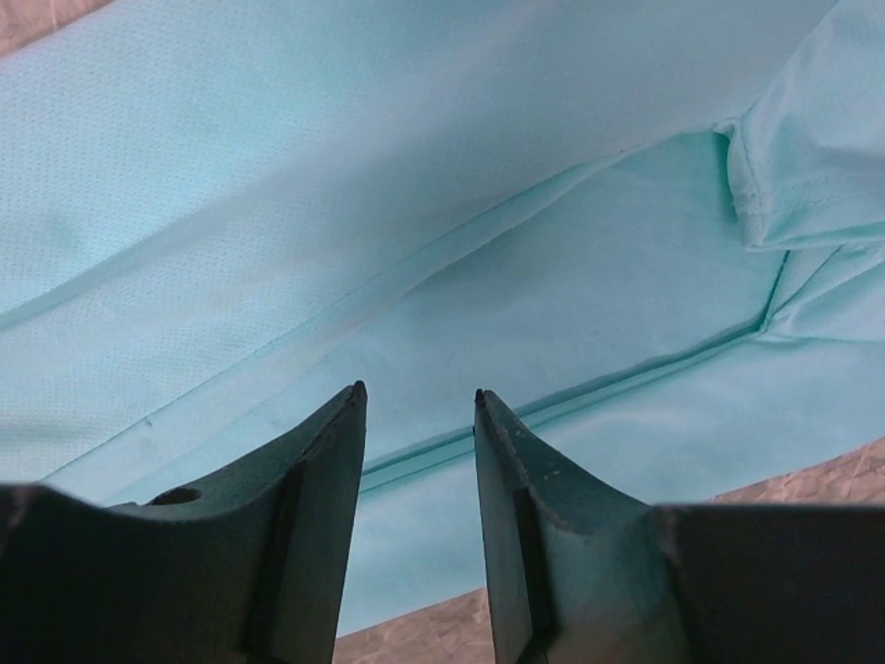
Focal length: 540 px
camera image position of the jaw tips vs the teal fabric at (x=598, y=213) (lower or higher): Lower
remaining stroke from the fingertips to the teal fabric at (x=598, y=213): 67mm
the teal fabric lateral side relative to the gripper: Right
